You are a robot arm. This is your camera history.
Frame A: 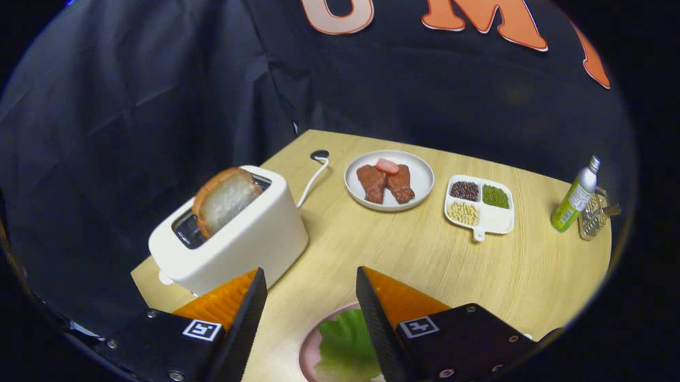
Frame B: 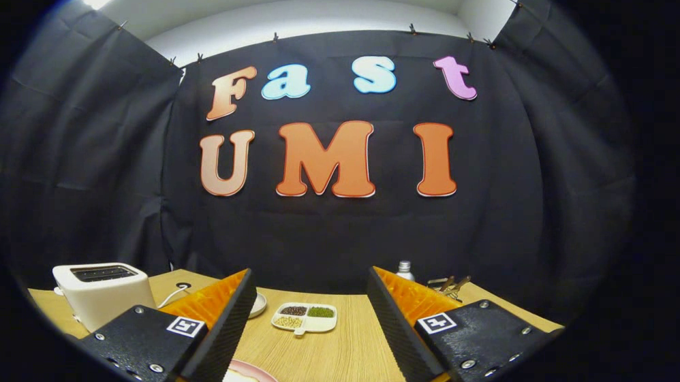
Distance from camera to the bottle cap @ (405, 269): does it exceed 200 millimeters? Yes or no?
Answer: Yes
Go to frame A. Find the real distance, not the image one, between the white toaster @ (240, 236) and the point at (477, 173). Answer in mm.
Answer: Around 537 millimeters
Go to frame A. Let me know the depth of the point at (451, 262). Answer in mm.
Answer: Around 327 millimeters
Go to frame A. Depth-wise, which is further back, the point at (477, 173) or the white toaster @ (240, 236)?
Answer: The point at (477, 173)
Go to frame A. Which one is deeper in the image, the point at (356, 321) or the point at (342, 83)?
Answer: The point at (342, 83)
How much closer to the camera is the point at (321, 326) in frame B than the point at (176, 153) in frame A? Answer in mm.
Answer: 265 millimeters
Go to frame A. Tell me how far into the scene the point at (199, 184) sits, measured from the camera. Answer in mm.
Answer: Around 829 millimeters
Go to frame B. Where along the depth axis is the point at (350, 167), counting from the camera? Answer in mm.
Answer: Around 797 millimeters
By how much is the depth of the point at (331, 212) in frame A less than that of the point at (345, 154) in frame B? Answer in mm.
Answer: 348 millimeters
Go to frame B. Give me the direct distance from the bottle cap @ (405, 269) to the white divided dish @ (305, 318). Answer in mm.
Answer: Around 271 millimeters
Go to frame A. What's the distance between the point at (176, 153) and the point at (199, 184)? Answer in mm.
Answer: Around 200 millimeters
